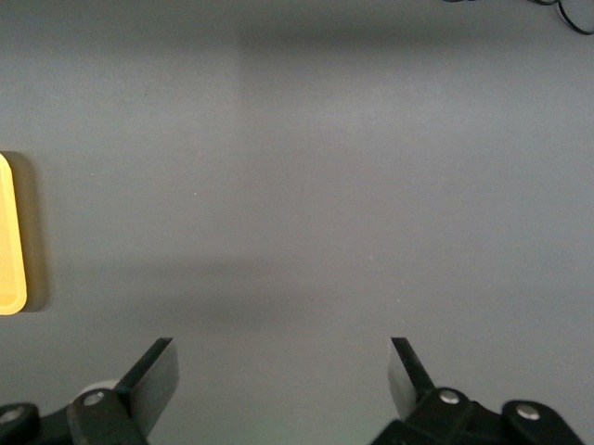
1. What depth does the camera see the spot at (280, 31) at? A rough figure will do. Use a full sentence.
The camera is separated from the spot at (280, 31) by 52 cm.
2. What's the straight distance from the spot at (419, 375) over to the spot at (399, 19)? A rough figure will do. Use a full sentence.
From the spot at (419, 375) to the spot at (399, 19) it is 53 cm.
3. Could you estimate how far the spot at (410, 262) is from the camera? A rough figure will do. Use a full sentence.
From the lens, the spot at (410, 262) is about 57 cm away.
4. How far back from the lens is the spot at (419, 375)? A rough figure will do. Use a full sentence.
Along the camera's viewing axis, the spot at (419, 375) is 12 cm out.
